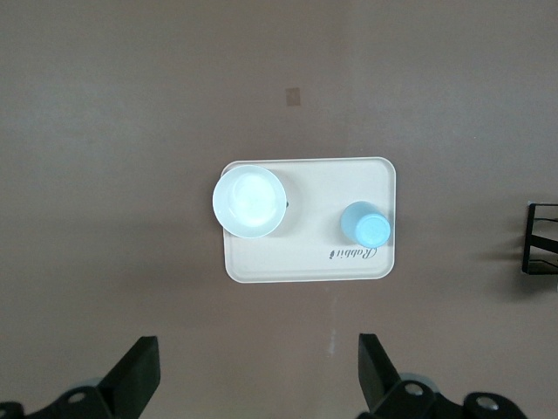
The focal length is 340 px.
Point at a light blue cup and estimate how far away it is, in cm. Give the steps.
Location: (364, 226)
Endpoints: (351, 239), (379, 211)
Size in pixels = sqrt((379 - 351)**2 + (239 - 211)**2) = 40 px
Actual size ~ 6.3 cm
Depth = focal length * actual size / size in pixels = 340 * 6.3 / 40 = 53.5 cm
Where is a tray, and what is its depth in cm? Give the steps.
Location: (307, 249)
Endpoints: (308, 160), (311, 280)
Size in pixels = sqrt((311 - 308)**2 + (280 - 160)**2) = 120 px
Actual size ~ 21.9 cm
Depth = focal length * actual size / size in pixels = 340 * 21.9 / 120 = 62.0 cm
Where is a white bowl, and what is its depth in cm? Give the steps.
Location: (248, 194)
Endpoints: (213, 201), (286, 201)
Size in pixels = 286 - 213 = 73 px
Actual size ~ 12.0 cm
Depth = focal length * actual size / size in pixels = 340 * 12.0 / 73 = 55.9 cm
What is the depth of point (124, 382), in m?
0.117
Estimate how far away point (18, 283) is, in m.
0.622
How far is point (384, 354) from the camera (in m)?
0.129
